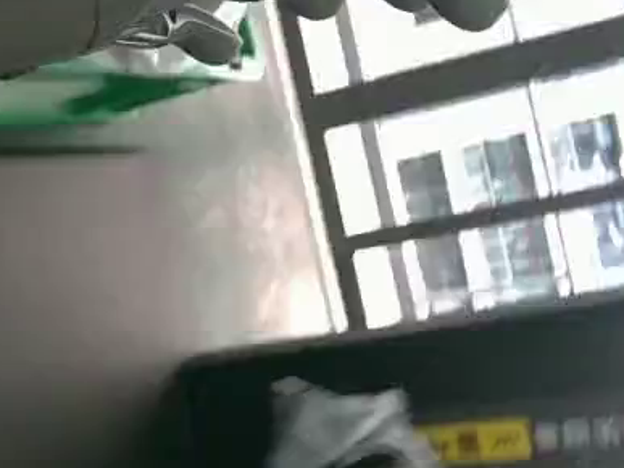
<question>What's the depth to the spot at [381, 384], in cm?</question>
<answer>43.0</answer>
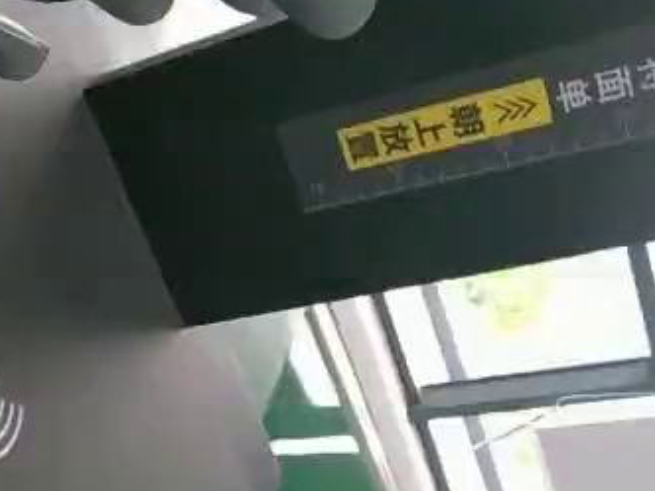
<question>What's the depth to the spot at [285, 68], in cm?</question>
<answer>41.0</answer>
